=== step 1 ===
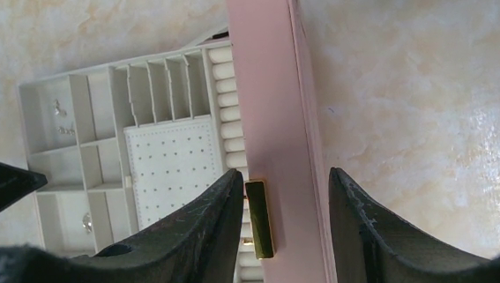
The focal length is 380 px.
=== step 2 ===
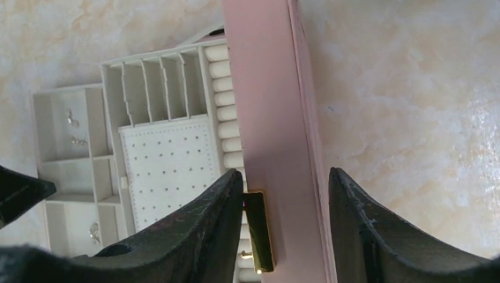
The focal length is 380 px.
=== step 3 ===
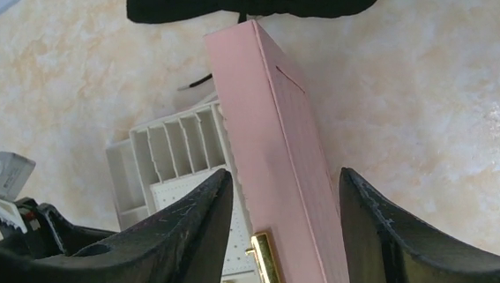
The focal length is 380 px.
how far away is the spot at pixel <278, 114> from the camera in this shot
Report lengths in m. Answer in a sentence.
Seen from the camera, the spot at pixel <278, 114> lies at a depth of 0.178 meters.
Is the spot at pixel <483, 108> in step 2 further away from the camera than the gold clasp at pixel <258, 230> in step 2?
yes
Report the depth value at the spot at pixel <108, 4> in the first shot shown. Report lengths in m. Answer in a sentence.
The spot at pixel <108, 4> in the first shot shown lies at roughly 0.476 meters from the camera.
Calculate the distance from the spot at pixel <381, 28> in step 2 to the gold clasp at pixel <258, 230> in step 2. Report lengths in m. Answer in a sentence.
The real-world distance between the spot at pixel <381, 28> in step 2 and the gold clasp at pixel <258, 230> in step 2 is approximately 0.275 meters.
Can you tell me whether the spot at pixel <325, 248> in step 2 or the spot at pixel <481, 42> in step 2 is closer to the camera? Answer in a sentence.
Of the spot at pixel <325, 248> in step 2 and the spot at pixel <481, 42> in step 2, the camera is closer to the spot at pixel <325, 248> in step 2.
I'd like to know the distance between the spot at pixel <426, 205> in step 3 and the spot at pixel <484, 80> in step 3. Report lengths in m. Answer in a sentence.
The distance of the spot at pixel <426, 205> in step 3 from the spot at pixel <484, 80> in step 3 is about 0.136 meters.
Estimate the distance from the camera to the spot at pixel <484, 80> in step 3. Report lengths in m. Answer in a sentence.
Looking through the camera, the spot at pixel <484, 80> in step 3 is about 0.338 meters away.
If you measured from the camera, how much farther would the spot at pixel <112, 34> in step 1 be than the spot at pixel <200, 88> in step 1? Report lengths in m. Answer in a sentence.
Measured from the camera, the spot at pixel <112, 34> in step 1 sits behind the spot at pixel <200, 88> in step 1 by 0.108 meters.
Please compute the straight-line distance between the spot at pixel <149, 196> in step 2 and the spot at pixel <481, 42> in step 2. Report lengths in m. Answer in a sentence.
From the spot at pixel <149, 196> in step 2 to the spot at pixel <481, 42> in step 2 it is 0.341 meters.
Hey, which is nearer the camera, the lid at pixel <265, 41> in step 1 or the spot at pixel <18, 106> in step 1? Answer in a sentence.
Of the lid at pixel <265, 41> in step 1 and the spot at pixel <18, 106> in step 1, the camera is closer to the lid at pixel <265, 41> in step 1.
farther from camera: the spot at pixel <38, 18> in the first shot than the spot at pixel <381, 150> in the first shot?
yes
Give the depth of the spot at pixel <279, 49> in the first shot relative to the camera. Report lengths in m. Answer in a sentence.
In camera coordinates, the spot at pixel <279, 49> in the first shot has a depth of 0.147 meters.
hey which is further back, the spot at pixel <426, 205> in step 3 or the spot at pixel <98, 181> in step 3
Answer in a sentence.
Of the pair the spot at pixel <426, 205> in step 3 and the spot at pixel <98, 181> in step 3, the one farther out is the spot at pixel <98, 181> in step 3.
